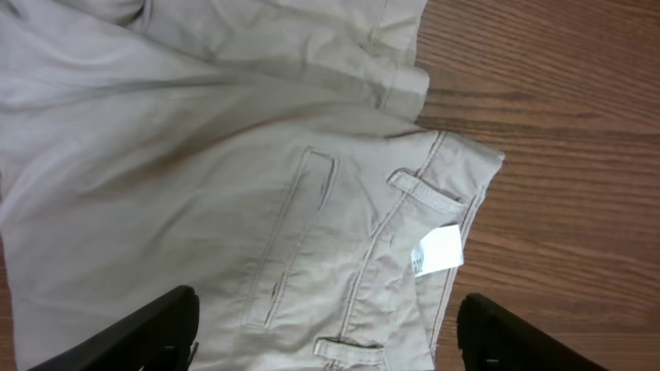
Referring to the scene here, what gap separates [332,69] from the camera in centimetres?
23.6

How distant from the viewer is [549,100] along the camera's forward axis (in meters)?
0.271

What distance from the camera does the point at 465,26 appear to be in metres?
0.245

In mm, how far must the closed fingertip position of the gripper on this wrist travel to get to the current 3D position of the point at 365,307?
186

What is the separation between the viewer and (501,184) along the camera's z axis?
0.925ft

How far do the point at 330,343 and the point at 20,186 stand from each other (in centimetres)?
23.8

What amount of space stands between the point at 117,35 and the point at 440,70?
8.57 inches

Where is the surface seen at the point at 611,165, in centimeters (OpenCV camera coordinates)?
(25.1, -1.9, 29.7)

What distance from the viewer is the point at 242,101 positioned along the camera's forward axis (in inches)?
8.51

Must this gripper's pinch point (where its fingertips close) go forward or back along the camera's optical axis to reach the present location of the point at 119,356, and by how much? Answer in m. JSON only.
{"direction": "back", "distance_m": 0.035}

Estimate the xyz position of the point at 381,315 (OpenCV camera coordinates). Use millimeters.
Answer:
(41, 105, 273)

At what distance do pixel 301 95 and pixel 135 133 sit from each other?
10.8 centimetres

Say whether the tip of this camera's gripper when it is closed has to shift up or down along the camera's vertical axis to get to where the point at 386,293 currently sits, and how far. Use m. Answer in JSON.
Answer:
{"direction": "down", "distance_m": 0.052}

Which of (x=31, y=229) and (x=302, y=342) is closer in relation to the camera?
(x=31, y=229)

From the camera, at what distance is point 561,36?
25.9 centimetres

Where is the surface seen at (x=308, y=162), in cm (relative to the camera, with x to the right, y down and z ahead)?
(-1.4, -1.6, 21.6)

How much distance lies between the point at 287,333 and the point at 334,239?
8.5cm

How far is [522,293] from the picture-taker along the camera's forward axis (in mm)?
314

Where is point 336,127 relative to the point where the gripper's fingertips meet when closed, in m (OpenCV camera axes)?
(0.005, -0.072, 0.120)

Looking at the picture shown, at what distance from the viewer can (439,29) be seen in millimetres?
242

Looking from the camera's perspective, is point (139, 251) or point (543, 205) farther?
point (543, 205)

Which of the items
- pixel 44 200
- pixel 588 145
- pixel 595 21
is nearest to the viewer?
pixel 44 200

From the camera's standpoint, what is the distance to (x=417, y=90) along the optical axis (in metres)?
0.250

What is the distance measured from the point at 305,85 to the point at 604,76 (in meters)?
0.249

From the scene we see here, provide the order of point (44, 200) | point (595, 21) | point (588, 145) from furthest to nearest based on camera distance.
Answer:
point (588, 145) → point (595, 21) → point (44, 200)

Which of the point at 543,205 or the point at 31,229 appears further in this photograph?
the point at 543,205

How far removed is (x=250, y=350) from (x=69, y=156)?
7.15 inches
